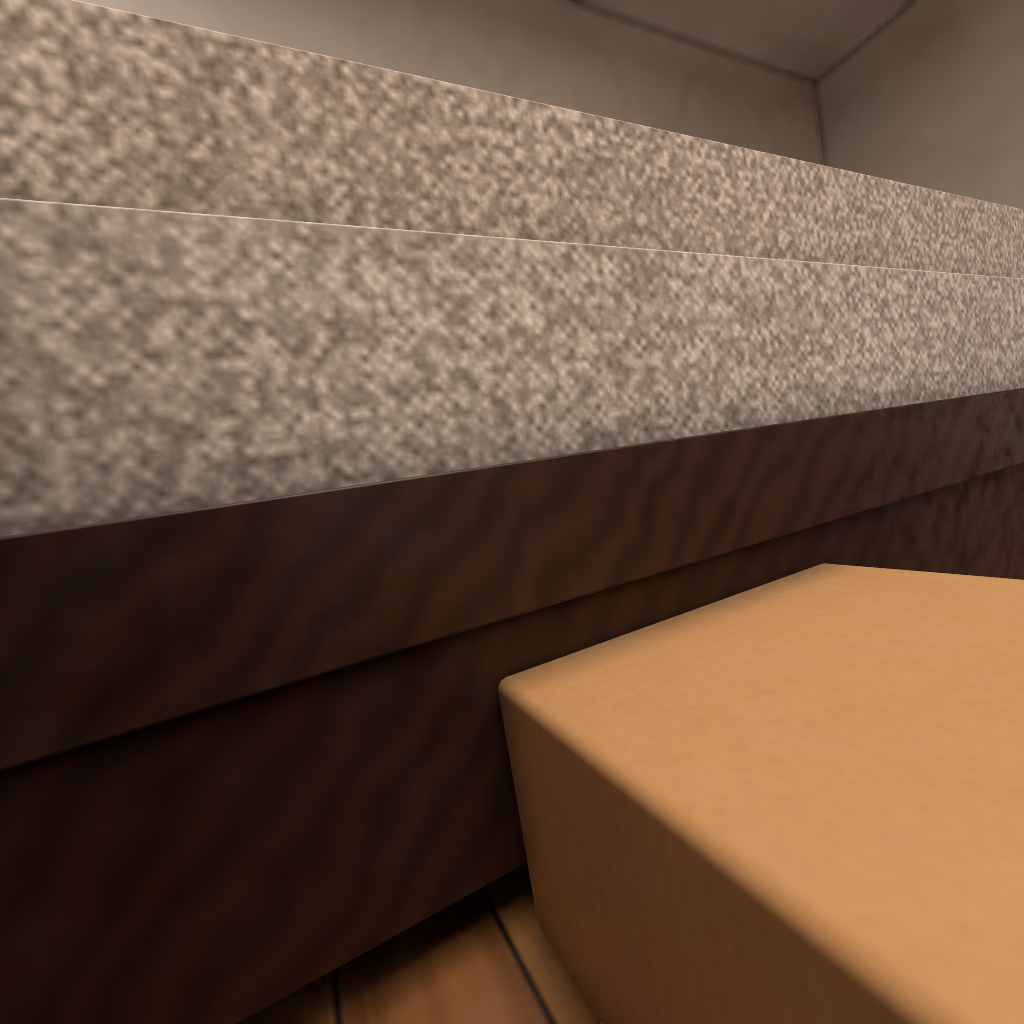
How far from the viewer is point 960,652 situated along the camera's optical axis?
0.251 meters

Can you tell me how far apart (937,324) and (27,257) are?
952 mm

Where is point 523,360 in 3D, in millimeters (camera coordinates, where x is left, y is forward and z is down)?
(-9, 384, -122)

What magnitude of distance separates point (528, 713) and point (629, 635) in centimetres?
11.5

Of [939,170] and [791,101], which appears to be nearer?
[939,170]

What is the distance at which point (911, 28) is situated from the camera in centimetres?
269.9

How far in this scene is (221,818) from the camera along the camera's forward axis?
24.8 centimetres

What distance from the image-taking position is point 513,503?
12.27 inches

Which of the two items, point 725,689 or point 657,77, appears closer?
point 725,689

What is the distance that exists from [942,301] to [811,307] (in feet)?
0.979

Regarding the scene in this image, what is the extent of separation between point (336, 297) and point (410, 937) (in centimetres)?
45.1

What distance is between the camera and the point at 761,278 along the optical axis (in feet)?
1.664

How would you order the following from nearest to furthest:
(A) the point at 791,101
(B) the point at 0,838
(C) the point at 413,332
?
(B) the point at 0,838
(C) the point at 413,332
(A) the point at 791,101

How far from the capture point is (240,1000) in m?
0.251

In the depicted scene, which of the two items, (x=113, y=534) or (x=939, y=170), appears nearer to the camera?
(x=113, y=534)

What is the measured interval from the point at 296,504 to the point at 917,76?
424.8 cm

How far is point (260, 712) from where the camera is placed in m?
0.256

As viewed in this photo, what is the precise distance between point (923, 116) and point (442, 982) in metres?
4.256

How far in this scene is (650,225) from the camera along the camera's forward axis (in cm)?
48.1

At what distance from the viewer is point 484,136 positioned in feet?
1.327

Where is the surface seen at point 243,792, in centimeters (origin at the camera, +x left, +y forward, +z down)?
(14.2, 25.2, 14.9)

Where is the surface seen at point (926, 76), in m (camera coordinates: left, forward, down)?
(-2.332, 2.678, -2.450)

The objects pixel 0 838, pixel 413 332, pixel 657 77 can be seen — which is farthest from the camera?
pixel 657 77
